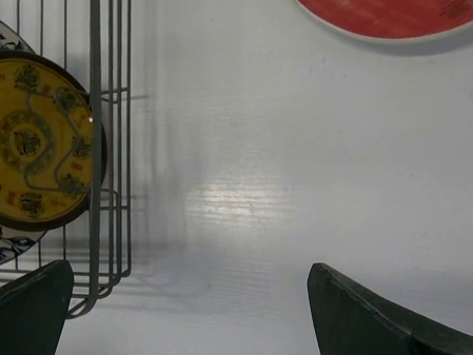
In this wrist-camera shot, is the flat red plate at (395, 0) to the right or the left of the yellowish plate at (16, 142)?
right
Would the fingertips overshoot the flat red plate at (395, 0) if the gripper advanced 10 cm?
no
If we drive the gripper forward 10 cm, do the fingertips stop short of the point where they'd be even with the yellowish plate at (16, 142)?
yes
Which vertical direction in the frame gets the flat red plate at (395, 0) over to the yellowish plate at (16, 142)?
down
